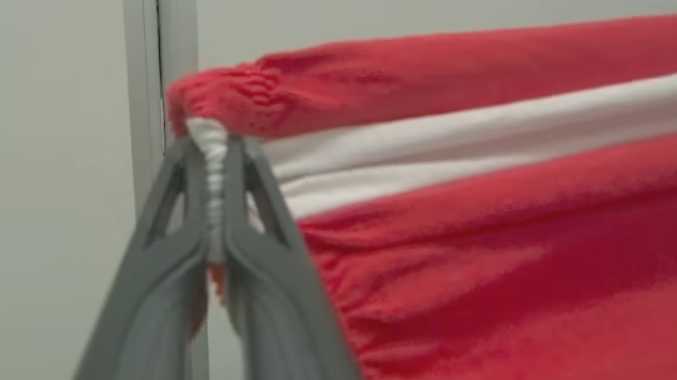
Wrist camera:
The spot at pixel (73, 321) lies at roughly 56.8 centimetres from the camera.
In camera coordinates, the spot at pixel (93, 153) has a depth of 54.5 centimetres.
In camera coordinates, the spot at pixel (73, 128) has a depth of 53.2 centimetres.
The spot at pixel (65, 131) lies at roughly 53.0 centimetres from the camera.
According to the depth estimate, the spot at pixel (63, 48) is 51.3 centimetres from the camera.
